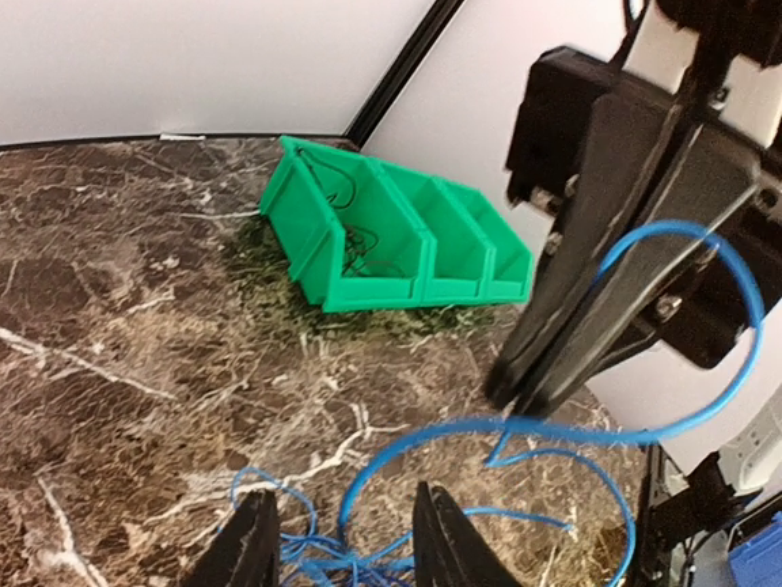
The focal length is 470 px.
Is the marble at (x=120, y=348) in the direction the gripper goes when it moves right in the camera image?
No

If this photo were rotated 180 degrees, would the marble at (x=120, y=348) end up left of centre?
No

